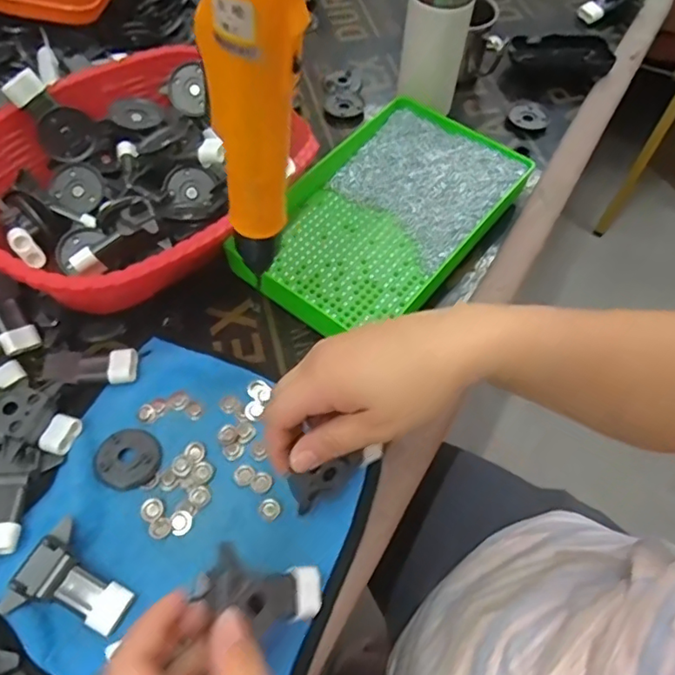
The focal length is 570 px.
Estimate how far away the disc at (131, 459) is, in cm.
37.6
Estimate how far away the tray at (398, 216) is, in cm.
47.7
